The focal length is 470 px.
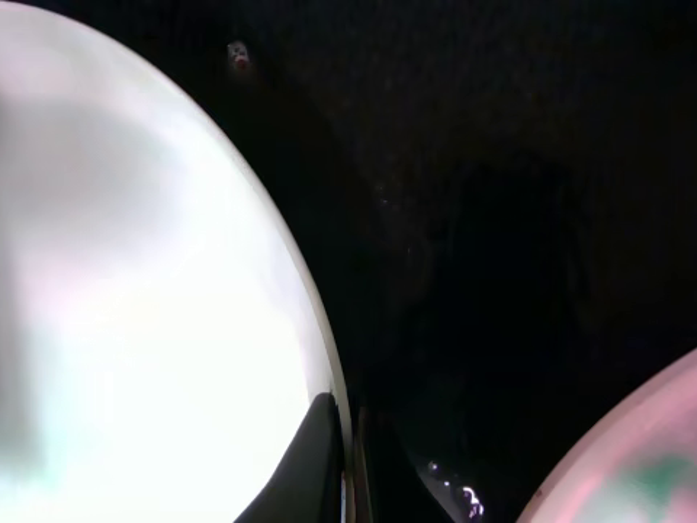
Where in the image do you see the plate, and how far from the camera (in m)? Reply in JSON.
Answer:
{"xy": [99, 262], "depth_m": 0.121}

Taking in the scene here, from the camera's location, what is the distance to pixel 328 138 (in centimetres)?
10.2

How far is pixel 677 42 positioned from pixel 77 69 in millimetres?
129

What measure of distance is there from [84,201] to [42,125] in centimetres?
2.3

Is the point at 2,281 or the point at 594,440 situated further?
the point at 2,281

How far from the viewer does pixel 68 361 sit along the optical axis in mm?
126

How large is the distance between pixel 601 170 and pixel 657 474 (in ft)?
0.190

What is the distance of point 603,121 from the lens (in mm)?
88

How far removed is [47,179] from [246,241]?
0.060 metres

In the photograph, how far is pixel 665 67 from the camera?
3.32 inches

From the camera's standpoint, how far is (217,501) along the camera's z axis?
4.61 inches

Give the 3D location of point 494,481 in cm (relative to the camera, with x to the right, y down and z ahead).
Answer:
(3.0, 4.6, 9.9)

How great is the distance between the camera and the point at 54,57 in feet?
0.377

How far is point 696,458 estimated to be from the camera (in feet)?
0.284

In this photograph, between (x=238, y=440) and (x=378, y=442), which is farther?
(x=238, y=440)

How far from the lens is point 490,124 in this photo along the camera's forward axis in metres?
0.093

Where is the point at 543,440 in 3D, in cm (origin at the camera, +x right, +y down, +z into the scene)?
(3.9, 3.6, 9.5)

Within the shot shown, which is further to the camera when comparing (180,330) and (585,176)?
(180,330)
